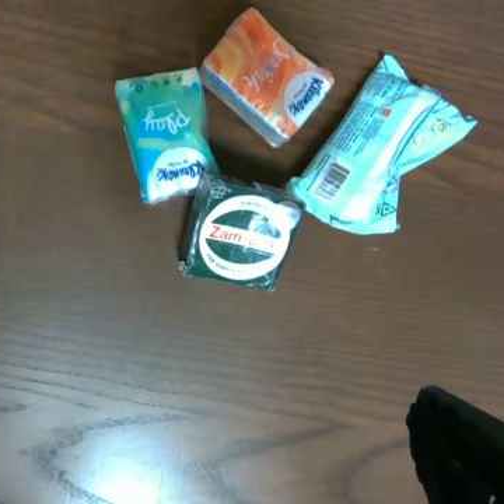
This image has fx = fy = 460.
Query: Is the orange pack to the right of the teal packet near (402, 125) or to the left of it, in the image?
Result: Left
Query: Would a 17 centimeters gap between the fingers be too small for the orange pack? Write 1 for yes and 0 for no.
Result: 0
